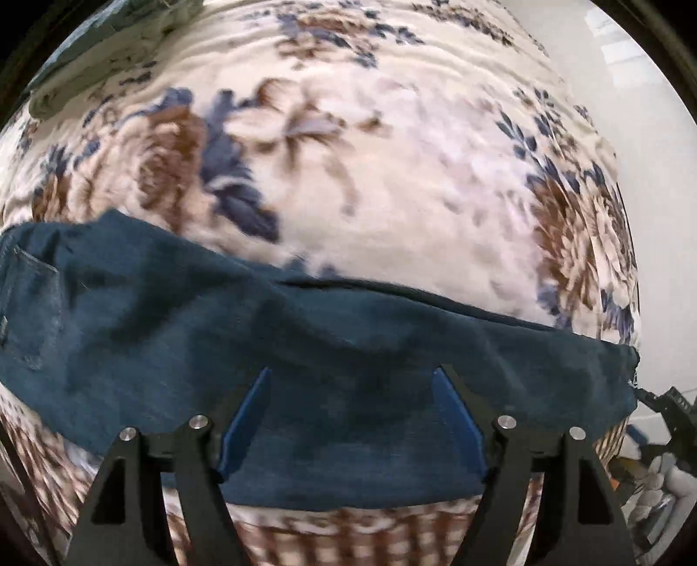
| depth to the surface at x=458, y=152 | 19.5 cm. |
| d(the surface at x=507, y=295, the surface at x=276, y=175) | 19.7 cm. |
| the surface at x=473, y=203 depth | 19.0 cm. |
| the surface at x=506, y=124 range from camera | 21.1 cm. |
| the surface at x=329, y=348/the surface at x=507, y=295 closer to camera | The surface at x=329, y=348. |
